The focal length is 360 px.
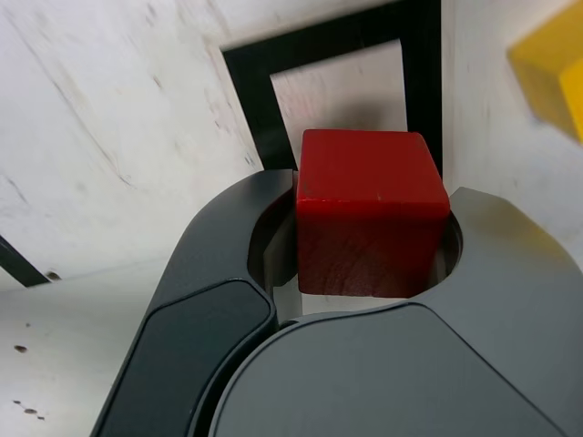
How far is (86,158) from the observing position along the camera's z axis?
0.191 metres

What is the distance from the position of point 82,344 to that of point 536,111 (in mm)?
358

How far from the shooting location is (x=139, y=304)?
26.7cm

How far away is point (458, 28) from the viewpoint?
6.25 inches

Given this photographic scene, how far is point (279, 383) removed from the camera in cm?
5.5

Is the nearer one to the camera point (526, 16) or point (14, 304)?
point (526, 16)

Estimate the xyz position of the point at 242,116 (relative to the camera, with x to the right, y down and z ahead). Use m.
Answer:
(-0.023, -0.052, 0.180)

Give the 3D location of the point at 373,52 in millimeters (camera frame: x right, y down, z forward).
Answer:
(39, -77, 164)

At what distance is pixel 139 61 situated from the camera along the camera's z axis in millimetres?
162

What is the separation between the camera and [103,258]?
236mm

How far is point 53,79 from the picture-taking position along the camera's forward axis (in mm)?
165

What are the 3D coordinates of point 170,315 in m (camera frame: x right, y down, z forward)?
(-0.024, 0.019, 0.071)

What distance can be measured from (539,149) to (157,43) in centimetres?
20.8

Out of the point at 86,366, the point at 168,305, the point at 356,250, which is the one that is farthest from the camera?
the point at 86,366

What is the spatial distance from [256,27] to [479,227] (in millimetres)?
127

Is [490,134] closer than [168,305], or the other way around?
[168,305]

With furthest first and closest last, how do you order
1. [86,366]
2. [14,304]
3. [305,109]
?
[86,366]
[14,304]
[305,109]

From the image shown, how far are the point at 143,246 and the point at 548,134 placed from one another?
0.249 meters

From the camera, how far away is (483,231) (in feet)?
0.268

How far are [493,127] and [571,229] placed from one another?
0.110 m

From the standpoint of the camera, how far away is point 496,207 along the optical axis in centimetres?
9.1

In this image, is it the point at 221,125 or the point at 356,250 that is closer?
the point at 356,250

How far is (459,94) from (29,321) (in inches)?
13.22
